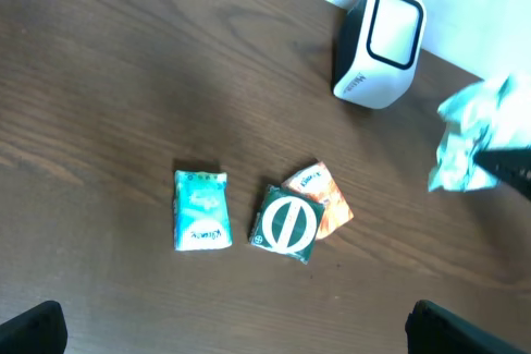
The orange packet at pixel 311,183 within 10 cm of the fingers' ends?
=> no
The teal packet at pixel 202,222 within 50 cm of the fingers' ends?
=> yes
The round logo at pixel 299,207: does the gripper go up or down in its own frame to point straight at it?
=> down
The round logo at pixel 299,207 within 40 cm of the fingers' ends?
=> yes
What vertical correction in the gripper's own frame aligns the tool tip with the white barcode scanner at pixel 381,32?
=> up 6.4 cm
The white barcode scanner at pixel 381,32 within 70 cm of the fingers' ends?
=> yes
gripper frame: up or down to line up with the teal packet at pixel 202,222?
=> down
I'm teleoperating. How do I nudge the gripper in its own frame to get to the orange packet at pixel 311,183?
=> right 8.5 cm, down 8.6 cm, forward 28.5 cm
